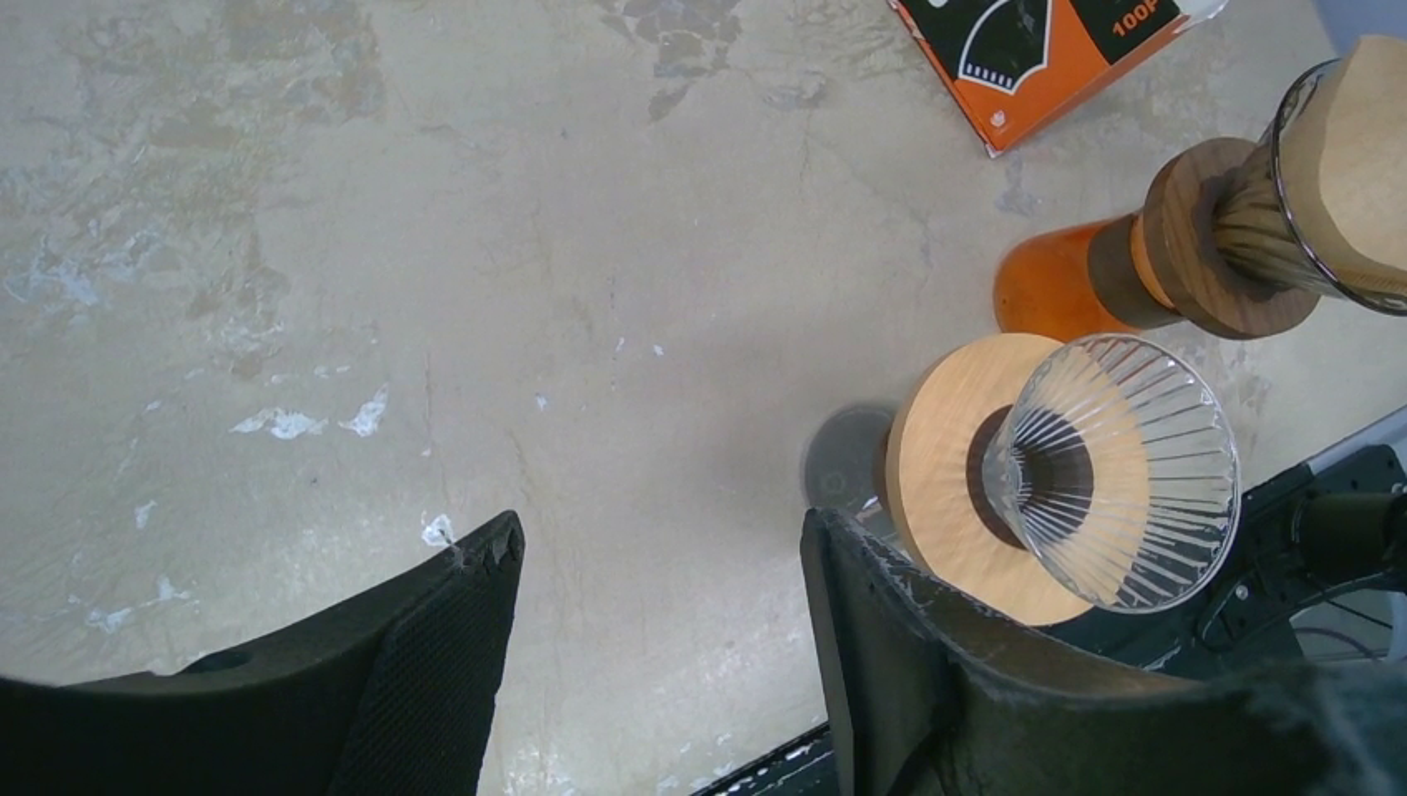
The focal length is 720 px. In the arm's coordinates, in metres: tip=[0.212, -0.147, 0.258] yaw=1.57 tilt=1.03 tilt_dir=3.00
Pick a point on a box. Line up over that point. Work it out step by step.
Box: pixel (1022, 53)
Where the gripper would land: (591, 532)
Offset right in the image ≈ 0.241 m
Offset up in the image ≈ 0.284 m
Image right, in the arm's axes = (cos(yaw), sin(yaw)) = (cos(1.57), sin(1.57)) = (0.001, 1.000)
Image up, in the arm's axes = (-sin(yaw), cos(yaw)) = (-1.000, 0.001)
Move = offset right × image right + offset up × image up = 0.241 × (0.001, 1.000) + 0.284 × (-1.000, 0.001) = (-0.284, 0.241) m
Target = tip + move = (0.212, -0.147) + (-0.284, 0.241) = (-0.072, 0.094) m
Distance to move = √((-0.284)² + 0.241²) = 0.372 m
Lined up to begin with (within 0.02 m)? 0.372 ≥ 0.02, so no
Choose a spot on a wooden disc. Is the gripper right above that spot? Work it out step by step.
Wooden disc: pixel (969, 388)
Where the gripper would land: (591, 532)
Offset right in the image ≈ 0.140 m
Offset up in the image ≈ 0.057 m
Image right, in the arm's axes = (cos(yaw), sin(yaw)) = (cos(1.57), sin(1.57)) = (0.001, 1.000)
Image up, in the arm's axes = (-sin(yaw), cos(yaw)) = (-1.000, 0.001)
Move = offset right × image right + offset up × image up = 0.140 × (0.001, 1.000) + 0.057 × (-1.000, 0.001) = (-0.057, 0.140) m
Target = tip + move = (0.212, -0.147) + (-0.057, 0.140) = (0.155, -0.007) m
Distance to move = √((-0.057)² + 0.140²) = 0.151 m
Lined up (within 0.02 m)? 0.151 ≥ 0.02, so no
